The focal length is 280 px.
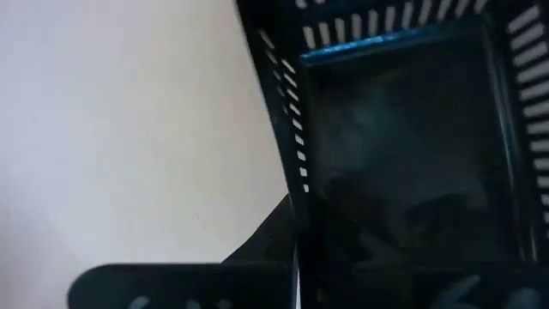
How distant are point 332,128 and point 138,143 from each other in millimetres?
112

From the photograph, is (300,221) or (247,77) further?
(247,77)

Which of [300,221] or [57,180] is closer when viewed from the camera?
[300,221]

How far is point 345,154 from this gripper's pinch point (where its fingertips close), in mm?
46

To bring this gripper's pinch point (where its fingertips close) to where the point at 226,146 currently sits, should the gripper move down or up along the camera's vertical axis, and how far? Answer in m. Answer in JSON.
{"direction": "up", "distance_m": 0.025}

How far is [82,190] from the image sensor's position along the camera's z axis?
173 millimetres

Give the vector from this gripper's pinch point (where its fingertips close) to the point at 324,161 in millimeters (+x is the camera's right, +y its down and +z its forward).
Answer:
(14, -17, 33)

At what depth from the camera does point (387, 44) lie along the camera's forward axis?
13.5cm

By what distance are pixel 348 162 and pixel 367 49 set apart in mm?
57

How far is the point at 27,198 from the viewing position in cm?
18.4

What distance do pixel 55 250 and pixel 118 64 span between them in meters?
0.128

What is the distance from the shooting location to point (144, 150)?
0.163 m

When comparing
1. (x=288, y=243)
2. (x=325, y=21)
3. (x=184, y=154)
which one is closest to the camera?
(x=288, y=243)

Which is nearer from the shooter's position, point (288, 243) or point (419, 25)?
point (288, 243)

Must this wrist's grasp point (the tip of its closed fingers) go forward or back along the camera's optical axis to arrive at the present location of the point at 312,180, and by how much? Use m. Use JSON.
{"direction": "forward", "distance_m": 0.034}

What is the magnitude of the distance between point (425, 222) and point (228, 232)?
10.3 centimetres

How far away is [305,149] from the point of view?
0.143 meters

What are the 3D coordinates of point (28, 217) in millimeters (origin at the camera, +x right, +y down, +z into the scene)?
(-166, 40, 184)

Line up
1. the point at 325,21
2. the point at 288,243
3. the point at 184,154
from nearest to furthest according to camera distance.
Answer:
1. the point at 288,243
2. the point at 325,21
3. the point at 184,154

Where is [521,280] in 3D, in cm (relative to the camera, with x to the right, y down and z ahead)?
(3.1, 1.6, 3.5)

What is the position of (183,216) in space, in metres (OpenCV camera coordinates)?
(-0.054, 0.034, 0.159)

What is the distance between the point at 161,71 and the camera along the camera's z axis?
15.8 cm

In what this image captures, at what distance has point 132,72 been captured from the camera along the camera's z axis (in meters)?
0.162

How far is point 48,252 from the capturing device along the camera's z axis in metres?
0.182

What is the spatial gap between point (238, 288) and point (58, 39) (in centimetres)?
21.2

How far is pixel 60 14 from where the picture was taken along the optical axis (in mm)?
172
